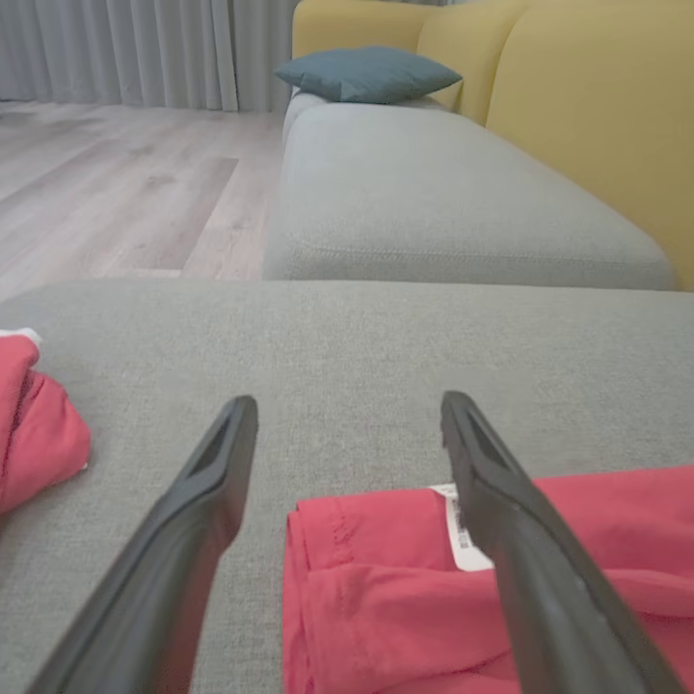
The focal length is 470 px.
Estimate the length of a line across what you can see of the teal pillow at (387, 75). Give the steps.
True size ≈ 64.2 cm
Edges: (277, 75), (460, 75)
Size in the image = 460 − 277 = 183 px
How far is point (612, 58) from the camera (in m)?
0.849
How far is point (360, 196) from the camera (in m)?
0.668
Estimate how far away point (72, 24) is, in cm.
298.3
